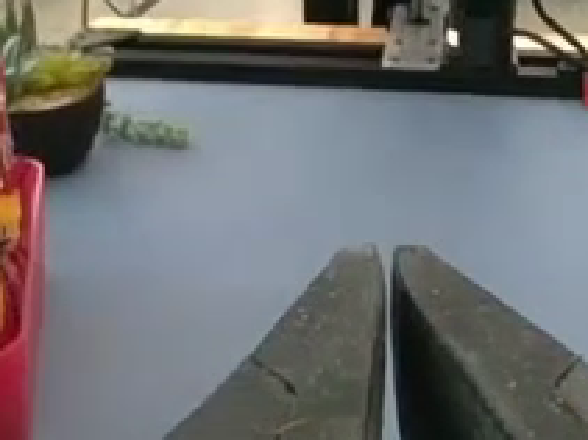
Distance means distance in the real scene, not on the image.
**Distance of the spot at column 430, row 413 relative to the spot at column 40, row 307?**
397 mm.

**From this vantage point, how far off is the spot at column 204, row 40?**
855 mm.

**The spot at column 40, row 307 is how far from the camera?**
456 mm.

